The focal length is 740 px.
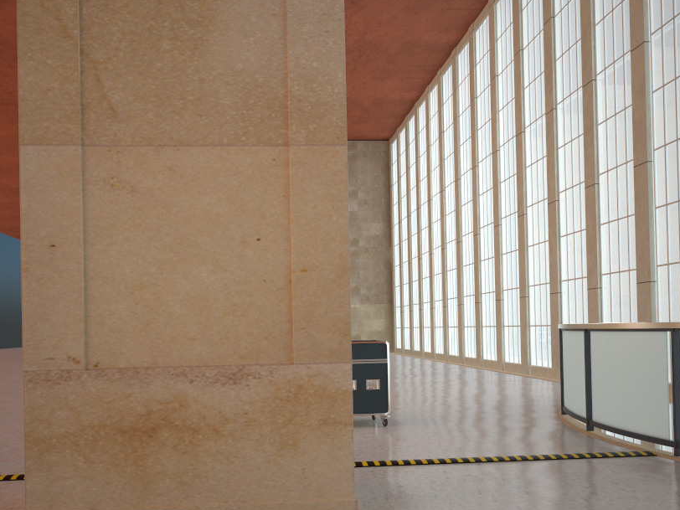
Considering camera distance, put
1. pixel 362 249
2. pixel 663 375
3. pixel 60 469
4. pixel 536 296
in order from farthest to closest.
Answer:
pixel 362 249, pixel 536 296, pixel 663 375, pixel 60 469

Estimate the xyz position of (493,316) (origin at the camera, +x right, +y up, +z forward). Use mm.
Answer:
(7472, -2987, 36146)

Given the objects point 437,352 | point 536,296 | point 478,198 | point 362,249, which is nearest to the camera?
point 536,296

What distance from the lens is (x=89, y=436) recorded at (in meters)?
6.62

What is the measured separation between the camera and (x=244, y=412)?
22.3ft

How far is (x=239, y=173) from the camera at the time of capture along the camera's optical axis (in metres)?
7.05

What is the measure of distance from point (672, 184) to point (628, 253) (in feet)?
9.64

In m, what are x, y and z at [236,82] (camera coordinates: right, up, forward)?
(-0.98, 1.62, 7.14)

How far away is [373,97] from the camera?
51.4m

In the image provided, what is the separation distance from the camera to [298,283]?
6984 mm

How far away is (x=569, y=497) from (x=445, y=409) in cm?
831

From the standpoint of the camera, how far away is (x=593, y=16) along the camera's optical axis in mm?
25969

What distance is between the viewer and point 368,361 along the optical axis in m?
13.2

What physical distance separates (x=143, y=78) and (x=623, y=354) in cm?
771

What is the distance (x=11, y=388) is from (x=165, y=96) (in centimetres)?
2056

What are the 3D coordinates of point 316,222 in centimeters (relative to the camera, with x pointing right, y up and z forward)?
(-22, 31, 706)

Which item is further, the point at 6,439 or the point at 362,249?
the point at 362,249

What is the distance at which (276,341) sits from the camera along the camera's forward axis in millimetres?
6935

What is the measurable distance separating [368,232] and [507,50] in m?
28.9

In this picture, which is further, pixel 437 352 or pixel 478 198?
pixel 437 352

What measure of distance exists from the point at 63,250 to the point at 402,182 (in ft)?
172

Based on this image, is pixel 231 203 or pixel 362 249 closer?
pixel 231 203

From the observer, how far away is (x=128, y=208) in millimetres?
6900
